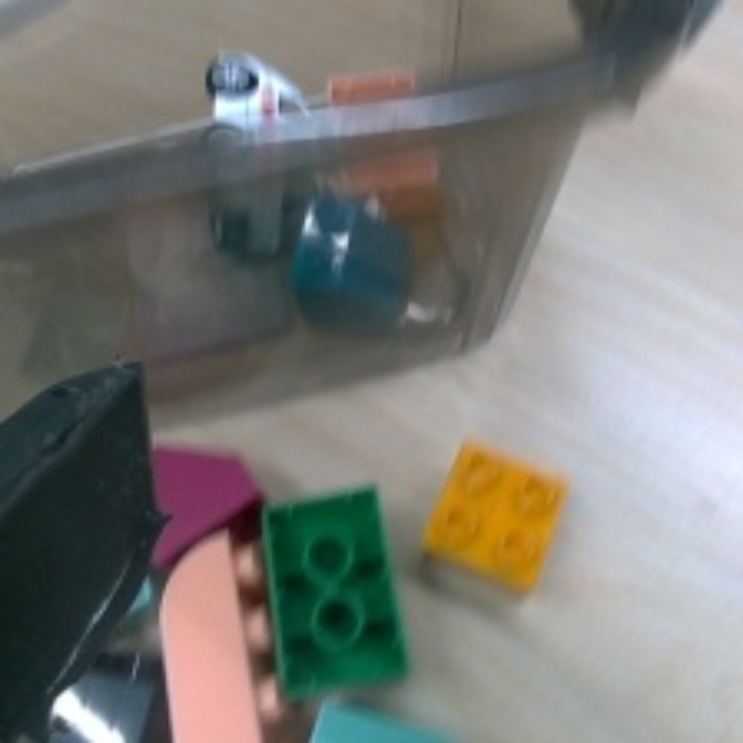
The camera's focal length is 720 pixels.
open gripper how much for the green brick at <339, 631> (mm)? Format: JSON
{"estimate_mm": 31}
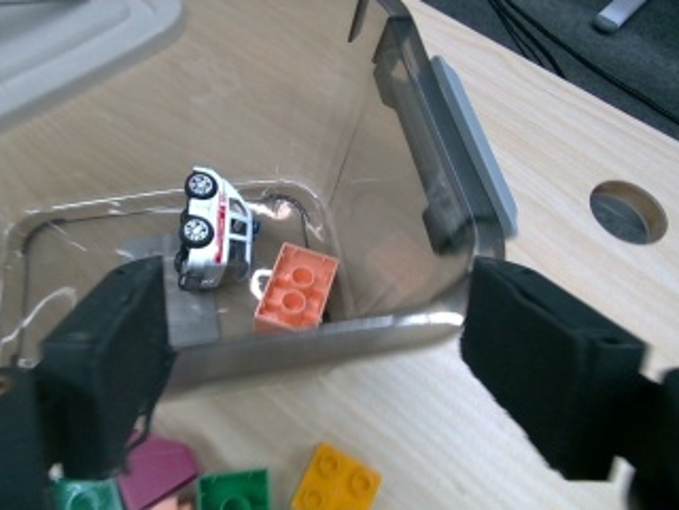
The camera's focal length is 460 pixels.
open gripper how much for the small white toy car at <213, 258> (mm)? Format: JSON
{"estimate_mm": 38}
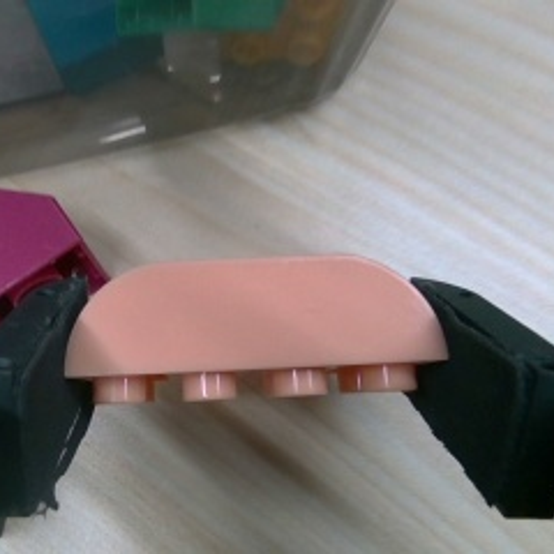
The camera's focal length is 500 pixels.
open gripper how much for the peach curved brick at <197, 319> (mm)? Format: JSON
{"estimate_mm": 16}
